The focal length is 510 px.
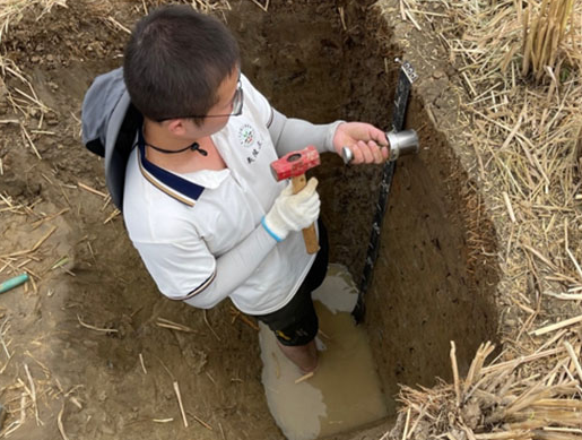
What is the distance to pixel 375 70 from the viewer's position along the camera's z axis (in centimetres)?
274

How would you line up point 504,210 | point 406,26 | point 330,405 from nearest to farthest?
point 504,210
point 406,26
point 330,405

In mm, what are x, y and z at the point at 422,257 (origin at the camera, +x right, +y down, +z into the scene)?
(677, 192, 2658)

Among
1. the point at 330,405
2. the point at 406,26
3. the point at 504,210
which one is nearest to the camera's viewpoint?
the point at 504,210

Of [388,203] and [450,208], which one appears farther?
[388,203]

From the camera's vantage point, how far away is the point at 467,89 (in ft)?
7.17

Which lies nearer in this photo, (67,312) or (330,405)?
(67,312)

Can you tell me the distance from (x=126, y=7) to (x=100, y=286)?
5.09 feet

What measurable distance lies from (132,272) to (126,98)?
5.36ft

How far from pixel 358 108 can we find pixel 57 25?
1771 mm

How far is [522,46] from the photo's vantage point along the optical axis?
2113 mm

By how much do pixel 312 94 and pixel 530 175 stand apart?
1.65 meters

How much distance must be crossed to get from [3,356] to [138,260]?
0.87 m

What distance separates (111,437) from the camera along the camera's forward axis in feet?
7.87

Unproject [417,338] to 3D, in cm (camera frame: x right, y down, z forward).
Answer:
(71, 67, 290)

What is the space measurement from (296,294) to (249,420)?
43.1 inches

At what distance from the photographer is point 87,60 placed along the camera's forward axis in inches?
112

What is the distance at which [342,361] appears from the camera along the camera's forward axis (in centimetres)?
373

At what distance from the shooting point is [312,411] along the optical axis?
3571 mm

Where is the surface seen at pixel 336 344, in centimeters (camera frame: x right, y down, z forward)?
(33, 91, 379)

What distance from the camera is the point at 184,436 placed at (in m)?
2.68

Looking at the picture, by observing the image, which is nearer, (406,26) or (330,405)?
(406,26)

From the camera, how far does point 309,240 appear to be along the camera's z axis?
7.76 feet
